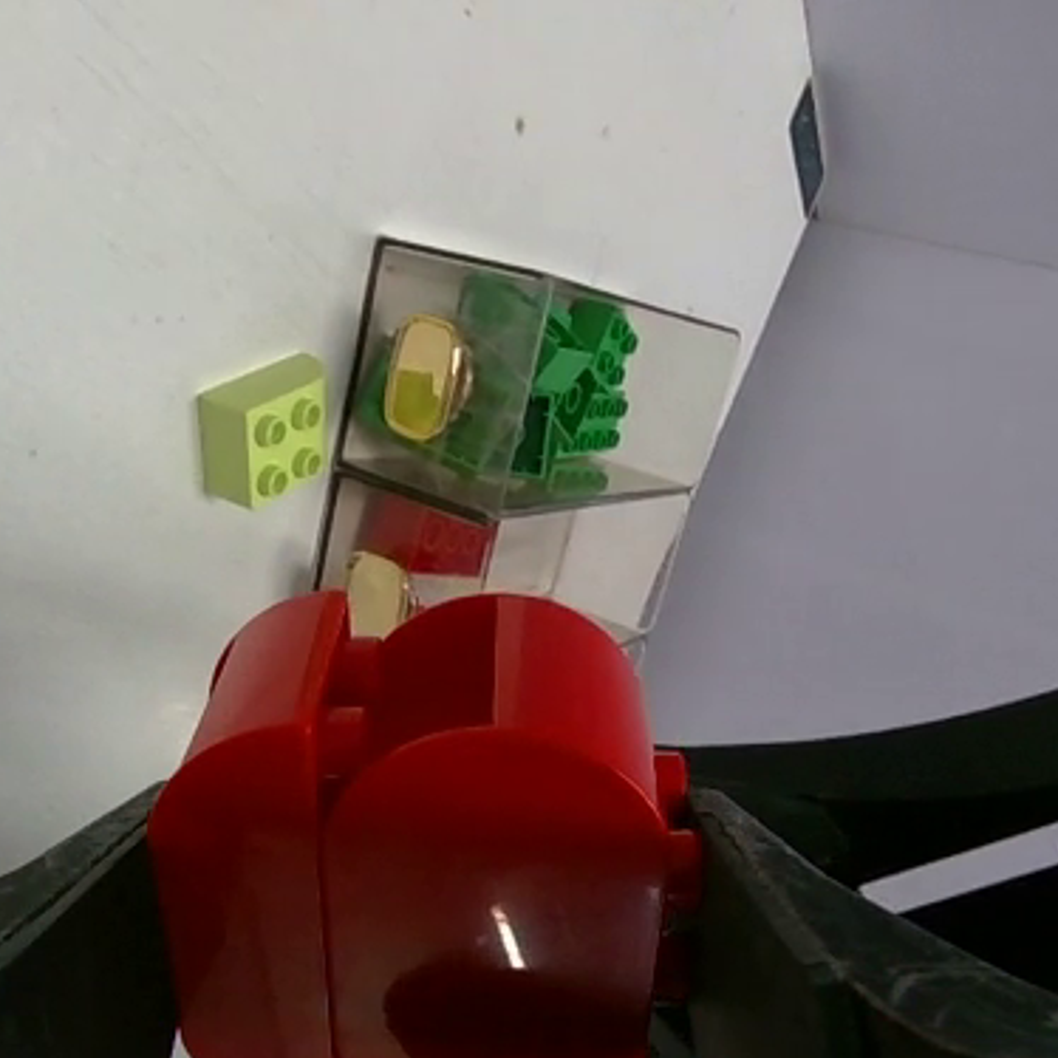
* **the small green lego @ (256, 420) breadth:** 36 mm.
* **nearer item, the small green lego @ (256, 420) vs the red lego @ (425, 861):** The red lego.
